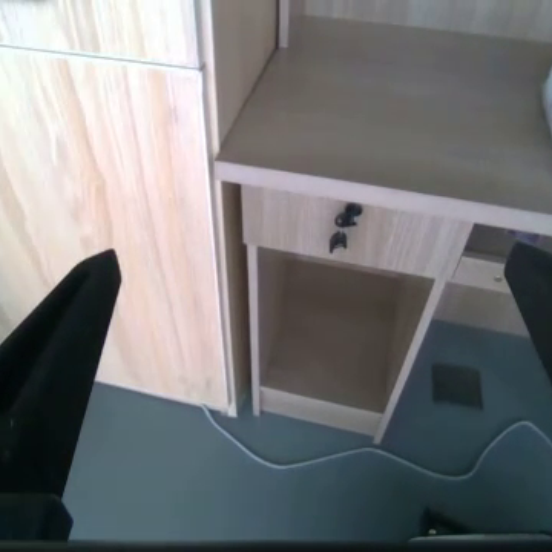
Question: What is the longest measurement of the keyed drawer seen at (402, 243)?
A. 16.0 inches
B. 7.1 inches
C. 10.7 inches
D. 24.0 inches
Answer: C

